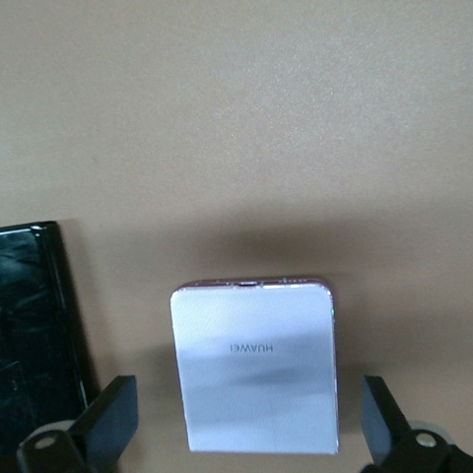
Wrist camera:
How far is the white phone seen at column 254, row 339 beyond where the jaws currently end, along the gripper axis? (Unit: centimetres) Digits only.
1.0
